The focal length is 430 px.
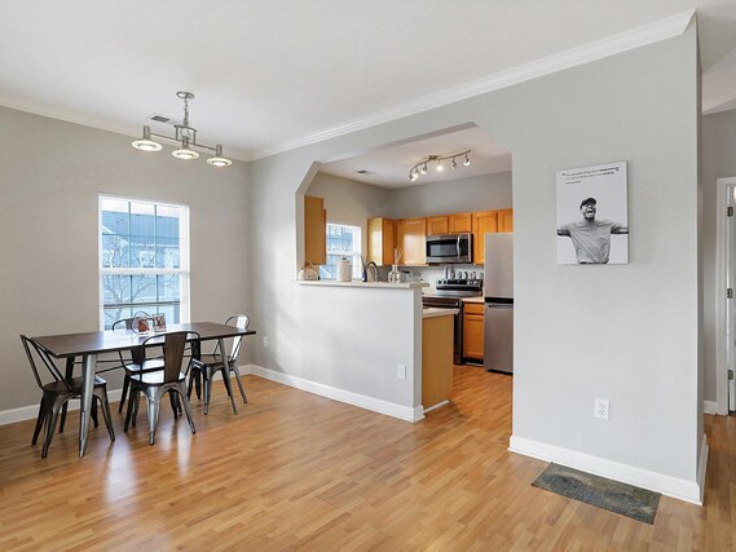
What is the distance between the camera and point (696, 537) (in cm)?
206

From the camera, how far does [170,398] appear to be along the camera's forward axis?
3.98 metres

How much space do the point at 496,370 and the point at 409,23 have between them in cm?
430

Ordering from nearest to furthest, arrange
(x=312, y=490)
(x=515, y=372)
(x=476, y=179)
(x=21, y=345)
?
1. (x=312, y=490)
2. (x=515, y=372)
3. (x=21, y=345)
4. (x=476, y=179)

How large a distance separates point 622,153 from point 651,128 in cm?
19

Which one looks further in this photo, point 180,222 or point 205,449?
point 180,222

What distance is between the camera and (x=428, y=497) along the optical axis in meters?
2.47

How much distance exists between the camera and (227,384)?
4013mm

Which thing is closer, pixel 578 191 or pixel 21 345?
pixel 578 191

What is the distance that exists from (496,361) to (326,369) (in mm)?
2331

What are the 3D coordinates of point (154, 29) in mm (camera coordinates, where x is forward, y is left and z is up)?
(2559, 1267, 1468)

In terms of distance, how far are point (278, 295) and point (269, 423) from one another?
1.74m

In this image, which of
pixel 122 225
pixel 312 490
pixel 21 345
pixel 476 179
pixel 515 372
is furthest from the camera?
pixel 476 179

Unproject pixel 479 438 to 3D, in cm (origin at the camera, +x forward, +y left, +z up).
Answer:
(330, -86, -126)

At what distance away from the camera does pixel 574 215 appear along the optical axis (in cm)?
273

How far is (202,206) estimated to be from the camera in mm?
4984

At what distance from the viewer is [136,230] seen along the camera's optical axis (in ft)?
14.9

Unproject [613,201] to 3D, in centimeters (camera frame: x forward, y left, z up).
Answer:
(259, -150, 46)

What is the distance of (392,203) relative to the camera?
758 centimetres

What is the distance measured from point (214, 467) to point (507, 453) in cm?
202

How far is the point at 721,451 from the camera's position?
119 inches

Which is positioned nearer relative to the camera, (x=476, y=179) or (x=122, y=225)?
(x=122, y=225)

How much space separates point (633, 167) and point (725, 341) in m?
2.33
